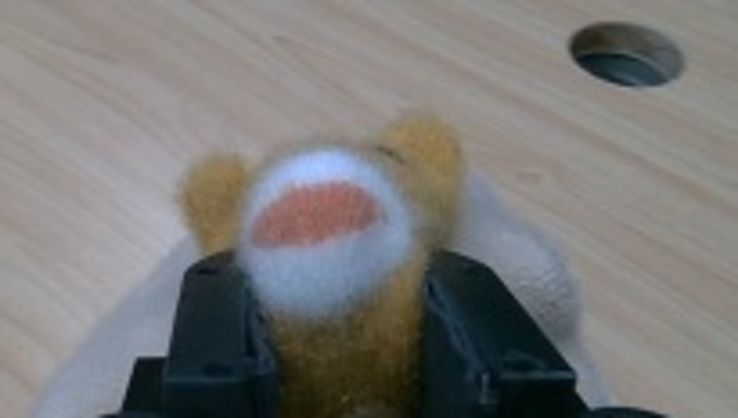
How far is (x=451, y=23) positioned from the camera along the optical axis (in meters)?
0.38

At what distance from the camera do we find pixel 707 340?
26.7cm

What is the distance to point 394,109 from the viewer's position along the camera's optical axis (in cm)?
33.9

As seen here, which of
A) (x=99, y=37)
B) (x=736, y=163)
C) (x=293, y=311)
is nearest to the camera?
(x=293, y=311)

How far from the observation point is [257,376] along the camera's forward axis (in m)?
0.07

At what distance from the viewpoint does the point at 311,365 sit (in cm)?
8.7

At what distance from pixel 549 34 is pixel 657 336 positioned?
0.554ft

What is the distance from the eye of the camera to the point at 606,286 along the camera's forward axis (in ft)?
0.92

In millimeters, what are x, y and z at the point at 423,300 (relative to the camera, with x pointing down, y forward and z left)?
(10, 89, -6)

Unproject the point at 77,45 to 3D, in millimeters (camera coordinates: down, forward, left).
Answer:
(-78, 362, 139)

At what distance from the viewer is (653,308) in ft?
0.90

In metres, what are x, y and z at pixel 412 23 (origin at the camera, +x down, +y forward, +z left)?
(-0.087, 0.383, -0.019)

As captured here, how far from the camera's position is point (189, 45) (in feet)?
1.20

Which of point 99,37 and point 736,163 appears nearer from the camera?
point 736,163

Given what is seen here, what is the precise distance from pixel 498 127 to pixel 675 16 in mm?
124

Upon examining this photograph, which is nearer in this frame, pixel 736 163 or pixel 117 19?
pixel 736 163

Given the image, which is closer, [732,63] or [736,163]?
[736,163]

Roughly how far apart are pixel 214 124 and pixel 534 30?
159mm

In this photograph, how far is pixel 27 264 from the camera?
26.8cm

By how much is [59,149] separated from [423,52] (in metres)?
0.17

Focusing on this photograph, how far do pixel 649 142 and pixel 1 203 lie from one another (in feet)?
0.85

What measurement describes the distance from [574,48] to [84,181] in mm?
232

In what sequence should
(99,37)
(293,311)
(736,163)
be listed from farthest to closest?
1. (99,37)
2. (736,163)
3. (293,311)
